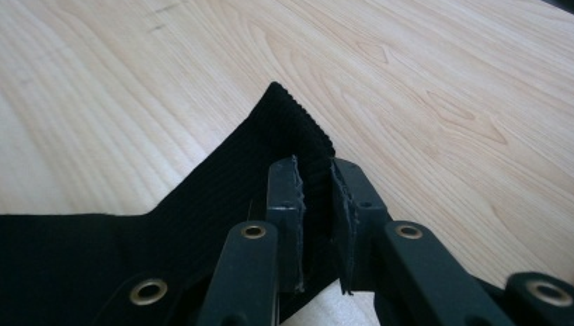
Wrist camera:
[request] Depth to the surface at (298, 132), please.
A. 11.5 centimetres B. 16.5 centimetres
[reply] A
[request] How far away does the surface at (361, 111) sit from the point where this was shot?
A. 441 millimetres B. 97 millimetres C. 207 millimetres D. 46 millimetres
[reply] C
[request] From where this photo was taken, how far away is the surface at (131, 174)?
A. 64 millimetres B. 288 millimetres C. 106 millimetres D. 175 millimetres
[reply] D
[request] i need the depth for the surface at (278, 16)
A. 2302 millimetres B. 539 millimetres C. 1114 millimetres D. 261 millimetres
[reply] D
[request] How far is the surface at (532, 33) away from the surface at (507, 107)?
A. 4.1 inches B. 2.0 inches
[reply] A
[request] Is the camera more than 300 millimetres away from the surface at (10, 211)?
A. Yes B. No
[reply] B
